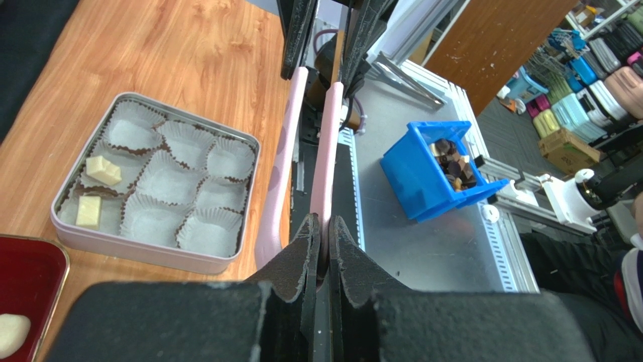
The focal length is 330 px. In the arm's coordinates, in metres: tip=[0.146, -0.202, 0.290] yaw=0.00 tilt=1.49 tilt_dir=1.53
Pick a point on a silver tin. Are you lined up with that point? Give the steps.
Silver tin: pixel (151, 255)
Where the gripper would land if lowered vertically: (205, 329)
Offset right in the image: about -0.075 m
Offset up in the image: about 0.061 m
Image right, in the arm's axes = (cos(yaw), sin(yaw)) = (cos(0.00), sin(0.00)) = (1.000, 0.000)
Image up, in the arm's axes = (-sin(yaw), cos(yaw)) = (0.000, 1.000)
Move = offset right * image right + offset up * image up = -0.075 * (1.000, 0.000) + 0.061 * (0.000, 1.000) = (-0.075, 0.061) m
Goal = tip + move = (0.146, -0.202) + (-0.075, 0.061) = (0.071, -0.141) m
Length of the move = sqrt((-0.075)^2 + 0.061^2) = 0.097 m
Lined up (within 0.02 m)? 0.097 >= 0.02, so no
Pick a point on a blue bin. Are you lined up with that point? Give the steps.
Blue bin: pixel (423, 177)
Where the gripper would land if lowered vertically: (205, 329)
Offset right in the image: about 0.296 m
Offset up in the image: about 0.258 m
Image right, in the arm's axes = (cos(yaw), sin(yaw)) = (cos(0.00), sin(0.00)) = (1.000, 0.000)
Image up, in the arm's axes = (-sin(yaw), cos(yaw)) = (0.000, 1.000)
Move = offset right * image right + offset up * image up = 0.296 * (1.000, 0.000) + 0.258 * (0.000, 1.000) = (0.296, 0.258) m
Goal = tip + move = (0.146, -0.202) + (0.296, 0.258) = (0.442, 0.056) m
Length of the move = sqrt(0.296^2 + 0.258^2) = 0.393 m
Lined up (within 0.02 m)? 0.393 >= 0.02, so no
